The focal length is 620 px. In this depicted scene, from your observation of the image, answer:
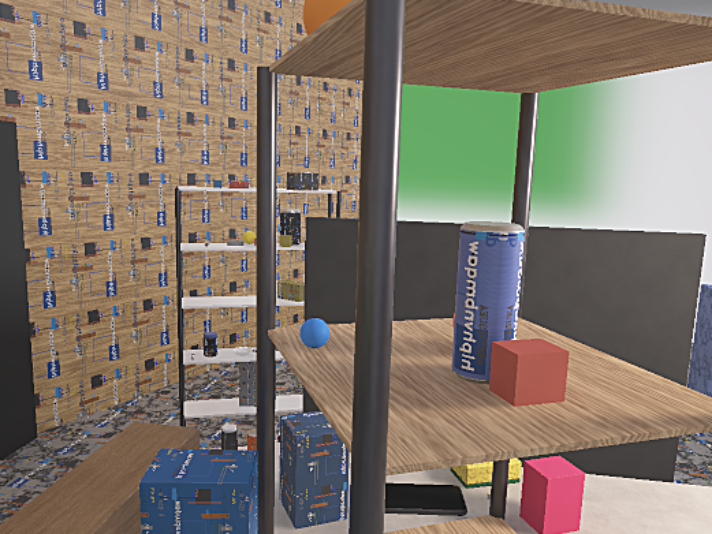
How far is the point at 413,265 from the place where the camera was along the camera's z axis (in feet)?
3.898

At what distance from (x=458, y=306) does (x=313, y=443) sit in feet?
1.119

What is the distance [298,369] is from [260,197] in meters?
0.202

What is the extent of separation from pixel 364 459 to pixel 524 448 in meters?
0.115

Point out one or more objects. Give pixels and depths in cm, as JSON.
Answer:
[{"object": "box", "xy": [312, 470], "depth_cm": 77.7}, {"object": "block", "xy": [551, 496], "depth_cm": 77.4}, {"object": "ball", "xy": [315, 332], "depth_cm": 59.4}, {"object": "can", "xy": [485, 294], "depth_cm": 50.4}]

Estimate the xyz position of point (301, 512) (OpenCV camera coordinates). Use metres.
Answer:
(-0.070, 0.315, 0.780)

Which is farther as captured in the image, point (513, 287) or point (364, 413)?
point (513, 287)

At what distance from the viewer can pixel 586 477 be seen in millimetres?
943

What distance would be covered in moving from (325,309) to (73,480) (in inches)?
45.64

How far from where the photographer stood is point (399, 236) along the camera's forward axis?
1.184m

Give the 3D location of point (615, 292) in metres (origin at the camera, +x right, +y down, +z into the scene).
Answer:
(0.478, 0.048, 1.135)

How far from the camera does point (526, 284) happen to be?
1159mm

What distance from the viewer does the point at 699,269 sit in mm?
1106

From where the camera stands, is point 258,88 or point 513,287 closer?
point 513,287

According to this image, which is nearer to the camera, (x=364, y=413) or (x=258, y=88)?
(x=364, y=413)

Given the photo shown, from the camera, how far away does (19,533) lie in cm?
157.7

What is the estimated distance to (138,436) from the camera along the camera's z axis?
2167mm

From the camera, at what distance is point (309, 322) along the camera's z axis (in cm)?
59.9
